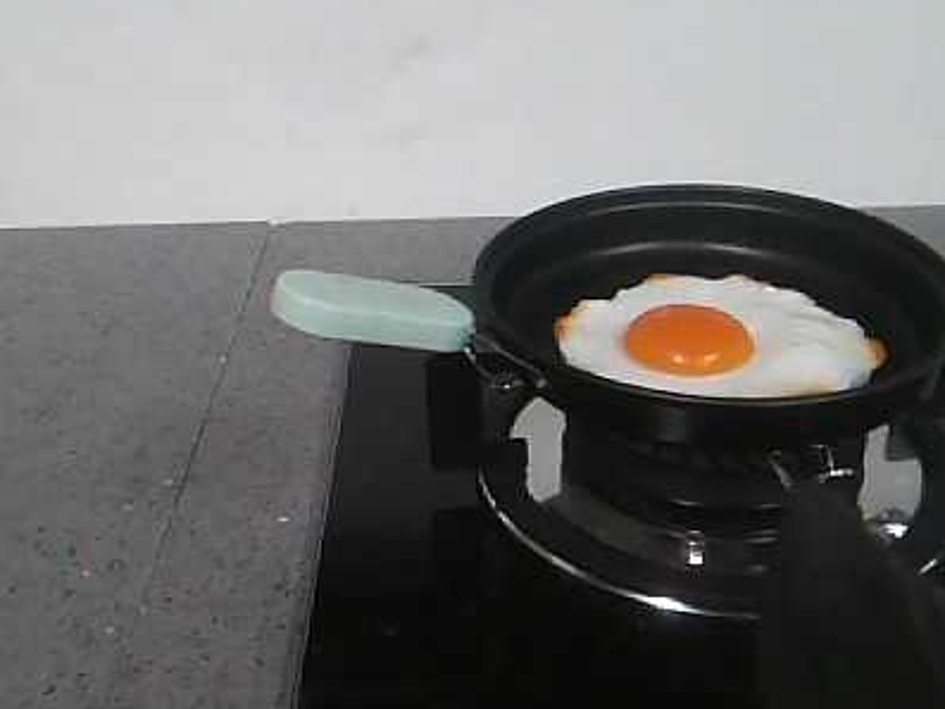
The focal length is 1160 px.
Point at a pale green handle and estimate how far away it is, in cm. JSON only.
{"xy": [339, 305], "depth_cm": 33.9}
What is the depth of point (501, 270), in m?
0.44
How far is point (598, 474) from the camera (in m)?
0.42
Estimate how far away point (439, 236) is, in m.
0.68
